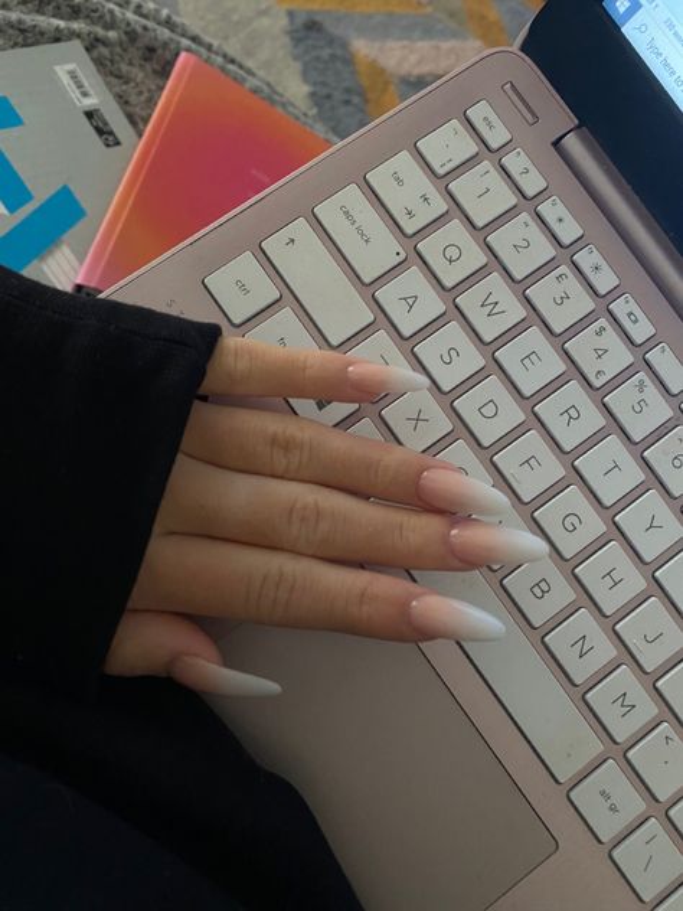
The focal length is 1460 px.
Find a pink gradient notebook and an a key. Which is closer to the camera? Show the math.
Pink gradient notebook: pixel (192, 167), depth ≈ 49.4 cm
A key: pixel (522, 681), depth ≈ 38.9 cm
Depths: 38.9 < 49.4
Closer to the camera: a key
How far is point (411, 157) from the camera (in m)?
0.420
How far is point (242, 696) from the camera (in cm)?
38.2
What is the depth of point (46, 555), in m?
0.376
